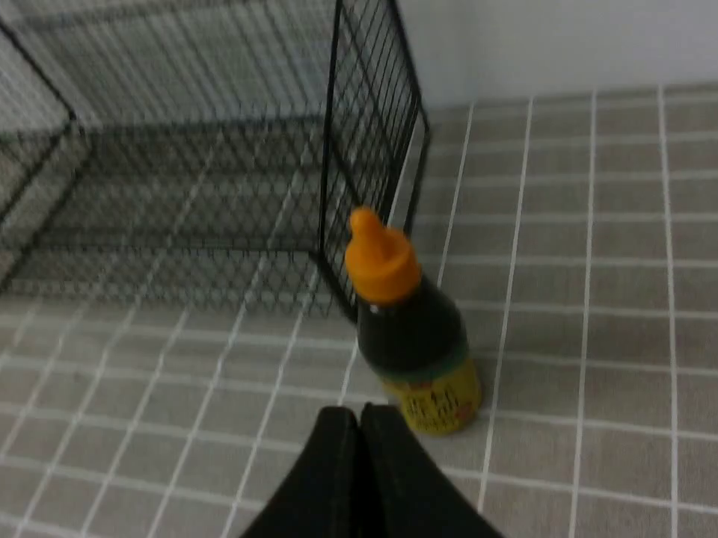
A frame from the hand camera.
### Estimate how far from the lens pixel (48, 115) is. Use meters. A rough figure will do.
0.71 m

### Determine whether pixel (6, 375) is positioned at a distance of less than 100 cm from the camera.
yes

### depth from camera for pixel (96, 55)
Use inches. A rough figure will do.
25 in

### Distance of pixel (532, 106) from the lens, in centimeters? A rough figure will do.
59 cm

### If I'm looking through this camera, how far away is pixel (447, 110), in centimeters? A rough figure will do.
61 cm

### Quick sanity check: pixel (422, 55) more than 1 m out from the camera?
no

